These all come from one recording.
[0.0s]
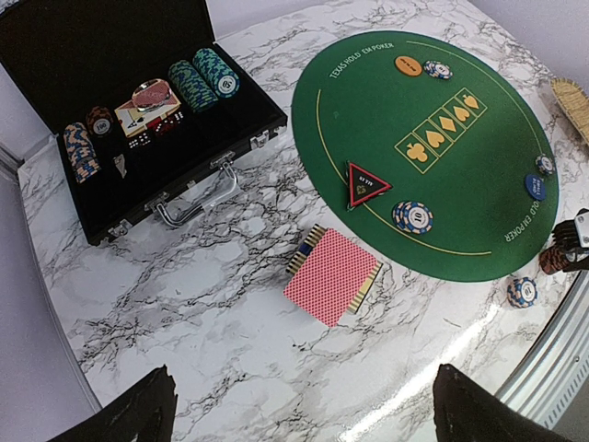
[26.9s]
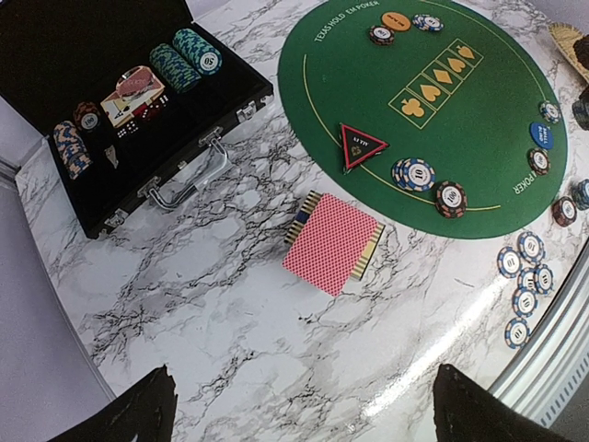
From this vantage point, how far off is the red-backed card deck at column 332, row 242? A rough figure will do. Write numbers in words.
thirty centimetres
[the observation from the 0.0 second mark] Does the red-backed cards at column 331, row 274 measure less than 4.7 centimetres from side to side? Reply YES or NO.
NO
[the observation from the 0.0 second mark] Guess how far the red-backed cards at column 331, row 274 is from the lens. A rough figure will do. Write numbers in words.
thirty-two centimetres
